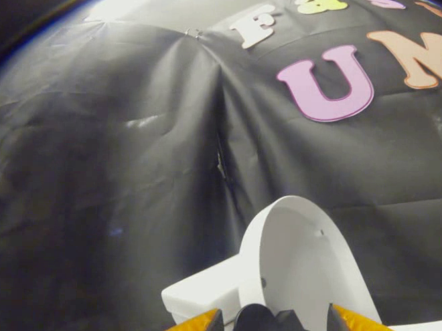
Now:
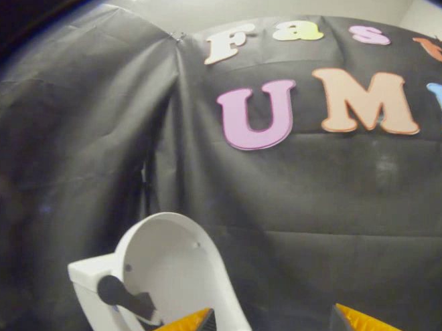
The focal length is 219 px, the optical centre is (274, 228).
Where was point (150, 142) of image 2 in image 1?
[217, 134]
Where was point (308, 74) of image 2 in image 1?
[363, 38]
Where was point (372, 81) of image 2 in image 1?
[423, 40]
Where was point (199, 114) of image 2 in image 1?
[261, 95]
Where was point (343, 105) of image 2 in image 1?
[414, 62]
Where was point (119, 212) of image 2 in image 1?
[206, 214]
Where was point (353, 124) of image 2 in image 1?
[433, 80]
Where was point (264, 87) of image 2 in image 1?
[325, 55]
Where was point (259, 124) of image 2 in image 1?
[336, 92]
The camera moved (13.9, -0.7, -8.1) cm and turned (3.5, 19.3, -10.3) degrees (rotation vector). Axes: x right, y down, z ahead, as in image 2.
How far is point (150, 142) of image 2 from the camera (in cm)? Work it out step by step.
Same point in image 1: (217, 134)
Lens distortion: too large to triangulate
Depth by eye ≈ 70.1 cm
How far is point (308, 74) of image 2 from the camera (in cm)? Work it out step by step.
Same point in image 1: (363, 38)
Lens distortion: too large to triangulate
Depth by eye ≈ 62.2 cm
